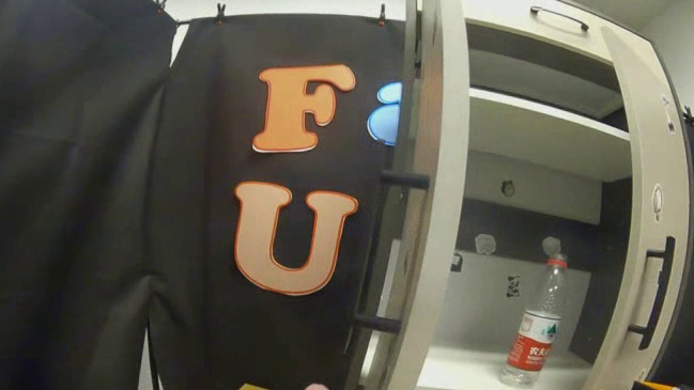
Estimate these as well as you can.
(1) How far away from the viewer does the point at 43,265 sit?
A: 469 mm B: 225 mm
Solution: A: 469 mm
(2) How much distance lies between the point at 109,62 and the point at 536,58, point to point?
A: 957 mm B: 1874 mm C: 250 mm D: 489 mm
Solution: A: 957 mm
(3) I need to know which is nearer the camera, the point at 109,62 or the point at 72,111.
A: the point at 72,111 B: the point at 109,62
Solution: A: the point at 72,111
